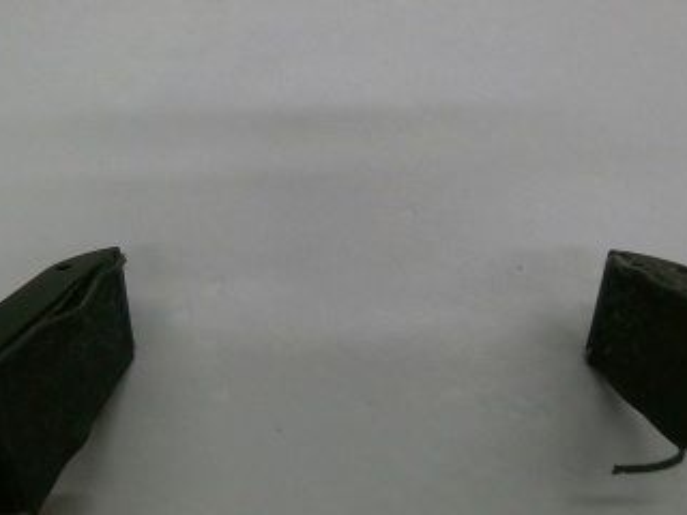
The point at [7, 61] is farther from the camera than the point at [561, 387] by 0.032 m.
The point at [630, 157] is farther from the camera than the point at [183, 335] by 0.023 m.
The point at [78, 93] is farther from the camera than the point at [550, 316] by 0.022 m.
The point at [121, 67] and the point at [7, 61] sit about 0.035 m from each other.
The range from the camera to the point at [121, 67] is 0.129 m.
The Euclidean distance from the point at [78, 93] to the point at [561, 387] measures 0.141 m.
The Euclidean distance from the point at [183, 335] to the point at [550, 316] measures 0.079 m.
